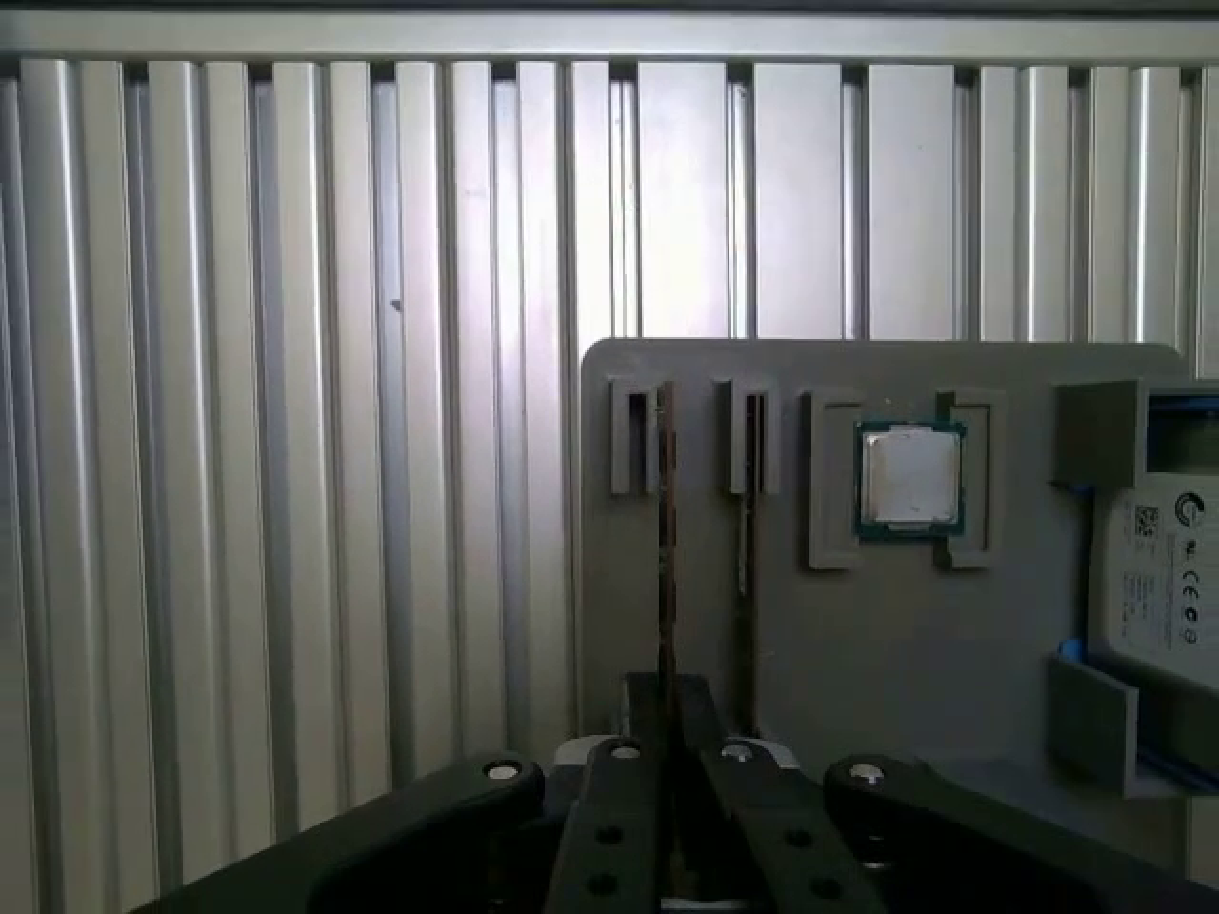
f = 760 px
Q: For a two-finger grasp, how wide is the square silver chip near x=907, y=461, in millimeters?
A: My estimate is 32 mm.
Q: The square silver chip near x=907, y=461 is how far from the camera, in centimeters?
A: Depth: 23.8 cm.
